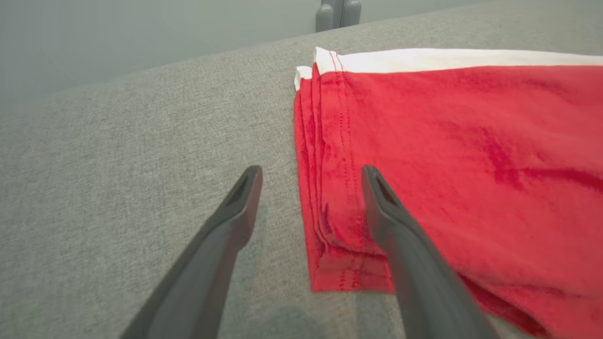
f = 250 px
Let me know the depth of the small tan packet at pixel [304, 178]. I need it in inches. This photo doesn't show any small tan packet.
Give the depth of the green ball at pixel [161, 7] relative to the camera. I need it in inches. I can't see the green ball here.
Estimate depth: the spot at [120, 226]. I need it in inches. The camera is 4.9 inches from the spot at [120, 226].
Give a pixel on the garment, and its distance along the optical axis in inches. [462, 163], 4.9 inches
